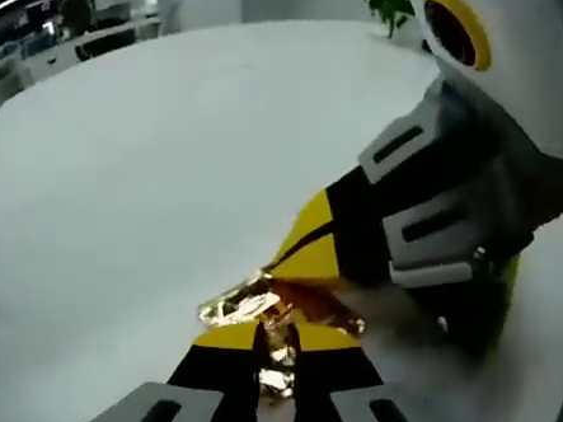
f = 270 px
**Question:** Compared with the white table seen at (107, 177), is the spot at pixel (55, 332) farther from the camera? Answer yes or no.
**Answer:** no

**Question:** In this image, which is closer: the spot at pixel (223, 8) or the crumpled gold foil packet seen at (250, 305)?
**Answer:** crumpled gold foil packet seen at (250, 305)

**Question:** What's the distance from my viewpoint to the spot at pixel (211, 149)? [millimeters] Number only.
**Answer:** 232

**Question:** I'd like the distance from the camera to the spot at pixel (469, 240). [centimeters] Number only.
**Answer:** 7.1

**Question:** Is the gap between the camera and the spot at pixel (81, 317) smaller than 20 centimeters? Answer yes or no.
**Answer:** yes

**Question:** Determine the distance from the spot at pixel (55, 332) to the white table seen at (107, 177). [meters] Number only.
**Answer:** 0.143

